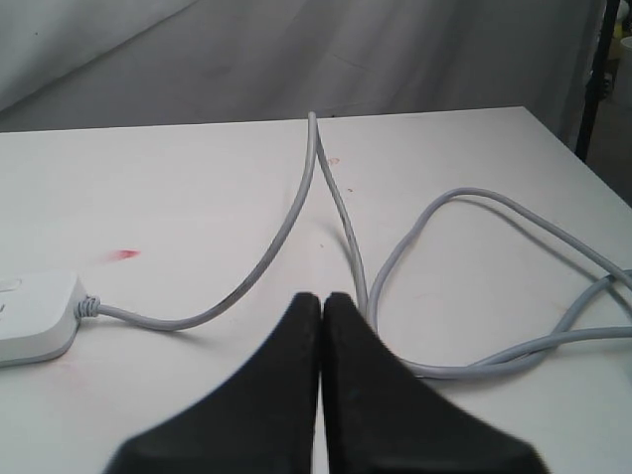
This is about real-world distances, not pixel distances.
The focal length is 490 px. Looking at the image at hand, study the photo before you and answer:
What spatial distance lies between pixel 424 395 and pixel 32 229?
49.7 cm

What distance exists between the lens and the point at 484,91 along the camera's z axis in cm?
97.1

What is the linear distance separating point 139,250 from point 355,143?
299mm

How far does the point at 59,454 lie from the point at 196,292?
144mm

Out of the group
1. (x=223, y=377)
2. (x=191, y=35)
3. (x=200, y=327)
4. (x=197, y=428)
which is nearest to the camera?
(x=197, y=428)

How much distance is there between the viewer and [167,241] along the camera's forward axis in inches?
17.89

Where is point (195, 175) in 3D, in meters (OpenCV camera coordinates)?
(-0.138, -0.070, 0.557)

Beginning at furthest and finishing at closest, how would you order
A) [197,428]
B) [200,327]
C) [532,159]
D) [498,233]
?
1. [532,159]
2. [498,233]
3. [200,327]
4. [197,428]

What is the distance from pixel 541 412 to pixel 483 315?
0.271 feet

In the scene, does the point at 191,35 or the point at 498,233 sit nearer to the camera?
the point at 498,233

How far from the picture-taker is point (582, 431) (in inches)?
11.54

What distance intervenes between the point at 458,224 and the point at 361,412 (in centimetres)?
42.2

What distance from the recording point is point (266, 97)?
94.7 centimetres

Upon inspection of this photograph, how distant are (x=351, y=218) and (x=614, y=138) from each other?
230.2cm

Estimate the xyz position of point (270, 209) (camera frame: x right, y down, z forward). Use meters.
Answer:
(-0.046, -0.028, 0.496)

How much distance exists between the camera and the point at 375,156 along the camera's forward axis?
58.4 centimetres

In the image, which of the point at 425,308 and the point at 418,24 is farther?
the point at 418,24

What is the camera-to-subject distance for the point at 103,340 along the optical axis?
0.359m

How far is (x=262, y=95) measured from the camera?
0.945m

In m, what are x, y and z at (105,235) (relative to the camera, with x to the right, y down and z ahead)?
(-0.198, -0.002, 0.465)

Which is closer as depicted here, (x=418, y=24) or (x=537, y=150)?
(x=537, y=150)

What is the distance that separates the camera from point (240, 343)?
0.353 meters

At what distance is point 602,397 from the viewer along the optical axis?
311 mm
